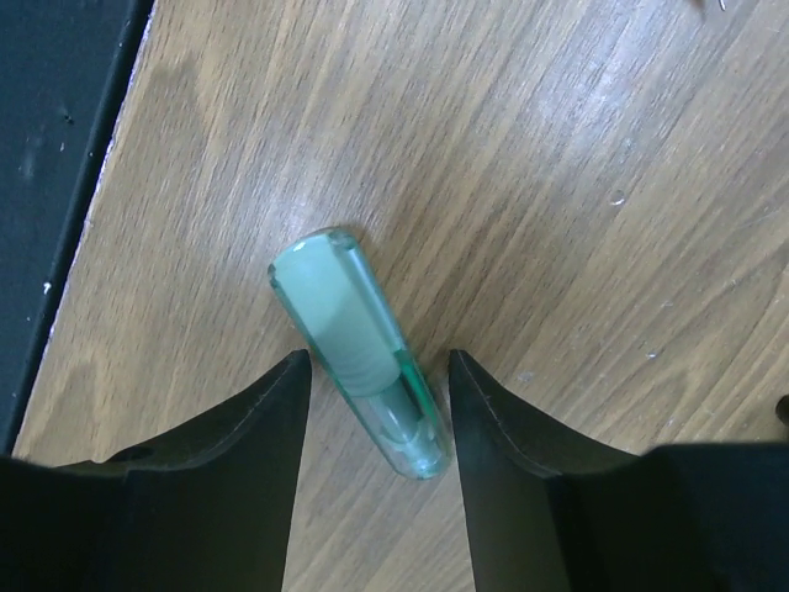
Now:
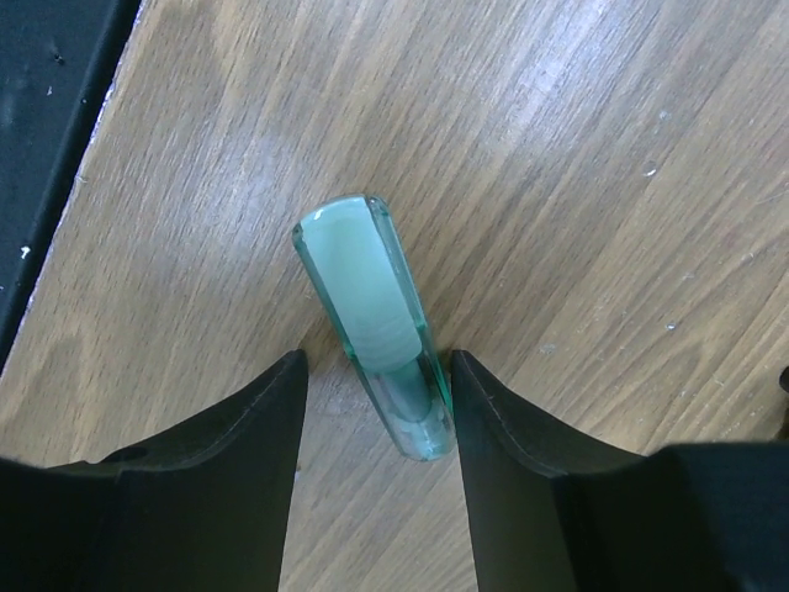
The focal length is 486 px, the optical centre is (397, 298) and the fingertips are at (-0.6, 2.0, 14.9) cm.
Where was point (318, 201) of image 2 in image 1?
[297, 237]
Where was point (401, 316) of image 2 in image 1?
[375, 346]
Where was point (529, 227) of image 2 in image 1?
[499, 258]
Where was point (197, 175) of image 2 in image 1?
[188, 217]
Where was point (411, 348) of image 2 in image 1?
[388, 374]
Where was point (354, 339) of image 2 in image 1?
[334, 367]
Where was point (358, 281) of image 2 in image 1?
[331, 314]
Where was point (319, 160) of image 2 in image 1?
[296, 199]
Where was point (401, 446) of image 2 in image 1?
[393, 466]
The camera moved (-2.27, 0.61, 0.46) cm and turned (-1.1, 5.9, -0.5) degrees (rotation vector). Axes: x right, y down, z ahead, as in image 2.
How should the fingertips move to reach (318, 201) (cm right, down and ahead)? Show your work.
Same point in image 1: (297, 237)
Lens distortion: small
With the camera's turn undone = (297, 237) rotated by (1.1, -5.9, 0.5) degrees = (244, 225)
Disparity in x = 244 - 318 = -74 px
Pixels from centre = 244 - 397 = -153 px
Depth = (focal length · move right - pixels from centre · move ahead) / disparity = (486 · (-2.27) - (-153) · 0.46) / (-74) = (-1103.22 - (-70.38)) / (-74) = -1032.84 / (-74) = 14.0 cm
Right of the camera = (x - centre x) · depth / focal length = (318 - 397) · 14.0 / 486 = -2.3 cm
Down from the camera = (y - centre y) · depth / focal length = (201 - 298) · 14.0 / 486 = -2.8 cm
From the fingertips = (right, down, depth) - fingertips = (-2.3, -2.8, 14.0) - (-0.6, 2.0, 14.9) = (-1.7, -4.8, -0.9) cm
Is that point where the fingertips would close? no
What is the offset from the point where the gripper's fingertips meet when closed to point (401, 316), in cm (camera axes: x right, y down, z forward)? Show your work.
Same point in image 1: (375, 346)
Lens distortion: small
With the camera's turn undone = (375, 346) rotated by (1.1, -5.9, 0.5) degrees = (324, 337)
Disparity in x = 324 - 401 = -77 px
Pixels from centre = 324 - 397 = -73 px
Depth = (focal length · move right - pixels from centre · move ahead) / disparity = (486 · (-2.27) - (-73) · 0.46) / (-77) = (-1103.22 - (-33.58)) / (-77) = -1069.64 / (-77) = 13.9 cm
Right of the camera = (x - centre x) · depth / focal length = (401 - 397) · 13.9 / 486 = 0.1 cm
Down from the camera = (y - centre y) · depth / focal length = (316 - 298) · 13.9 / 486 = 0.5 cm
From the fingertips = (right, down, depth) - fingertips = (0.1, 0.5, 13.9) - (-0.6, 2.0, 14.9) = (0.7, -1.5, -1.0) cm
Is that point where the fingertips would close? maybe
